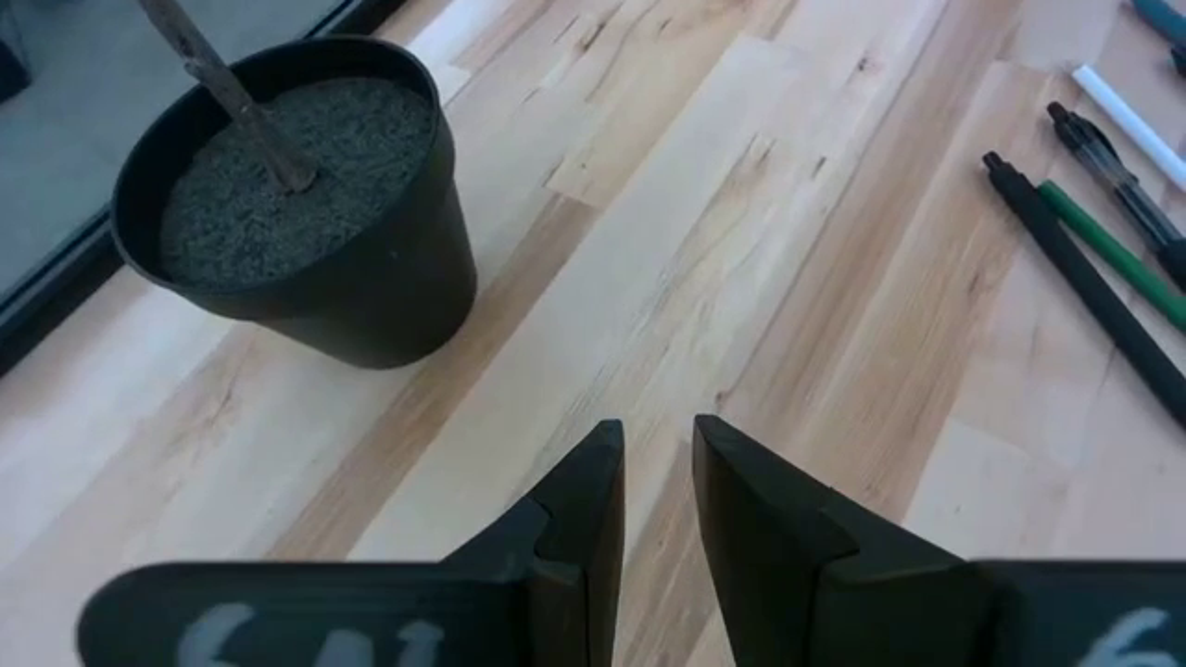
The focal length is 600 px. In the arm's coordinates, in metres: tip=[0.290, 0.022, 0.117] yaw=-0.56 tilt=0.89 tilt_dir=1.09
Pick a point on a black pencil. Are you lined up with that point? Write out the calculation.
Black pencil: at (1135, 341)
Spot straight below the gripper: (663, 570)
Offset right in the picture ~ 0.187 m
Offset up in the picture ~ 0.076 m
Picture right, in the arm's axes = (cos(yaw), sin(yaw)) = (cos(-0.56), sin(-0.56)) = (0.847, -0.531)
Picture up, in the arm's axes = (-sin(yaw), cos(yaw)) = (0.531, 0.847)
Move = offset right * picture right + offset up * picture up = 0.187 * (0.847, -0.531) + 0.076 * (0.531, 0.847) = (0.199, -0.035) m
New position = tip + move = (0.290, 0.022) + (0.199, -0.035) = (0.489, -0.013) m
Distance to move = sqrt(0.199**2 + (-0.035)**2) = 0.202 m
Lined up (within 0.02 m)? 0.202 >= 0.02, so no
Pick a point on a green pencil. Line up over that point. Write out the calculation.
Green pencil: at (1122, 260)
Spot straight below the gripper: (663, 570)
Offset right in the picture ~ 0.197 m
Offset up in the picture ~ 0.114 m
Picture right, in the arm's axes = (cos(yaw), sin(yaw)) = (cos(-0.56), sin(-0.56)) = (0.847, -0.531)
Picture up, in the arm's axes = (-sin(yaw), cos(yaw)) = (0.531, 0.847)
Move = offset right * picture right + offset up * picture up = 0.197 * (0.847, -0.531) + 0.114 * (0.531, 0.847) = (0.227, -0.008) m
New position = tip + move = (0.290, 0.022) + (0.227, -0.008) = (0.517, 0.014) m
Distance to move = sqrt(0.227**2 + (-0.008)**2) = 0.227 m
Lined up before the move (within 0.02 m)? 0.227 >= 0.02, so no
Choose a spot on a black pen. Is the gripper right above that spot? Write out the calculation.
Black pen: at (1077, 130)
Spot straight below the gripper: (663, 570)
Offset right in the picture ~ 0.204 m
Offset up in the picture ~ 0.186 m
Picture right, in the arm's axes = (cos(yaw), sin(yaw)) = (cos(-0.56), sin(-0.56)) = (0.847, -0.531)
Picture up, in the arm's axes = (-sin(yaw), cos(yaw)) = (0.531, 0.847)
Move = offset right * picture right + offset up * picture up = 0.204 * (0.847, -0.531) + 0.186 * (0.531, 0.847) = (0.272, 0.049) m
New position = tip + move = (0.290, 0.022) + (0.272, 0.049) = (0.562, 0.071) m
Distance to move = sqrt(0.272**2 + 0.049**2) = 0.276 m
Lined up (within 0.02 m)? 0.276 >= 0.02, so no
